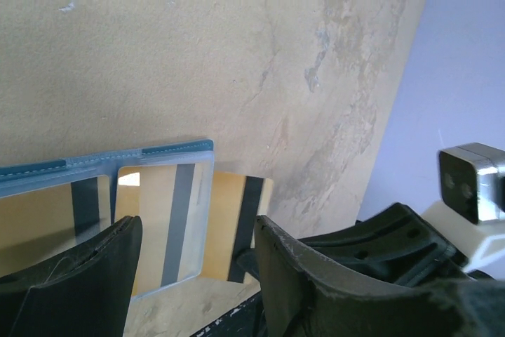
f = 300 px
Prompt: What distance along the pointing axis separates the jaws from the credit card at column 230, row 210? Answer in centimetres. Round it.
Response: ~4 centimetres

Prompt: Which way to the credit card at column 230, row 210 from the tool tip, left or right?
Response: Right

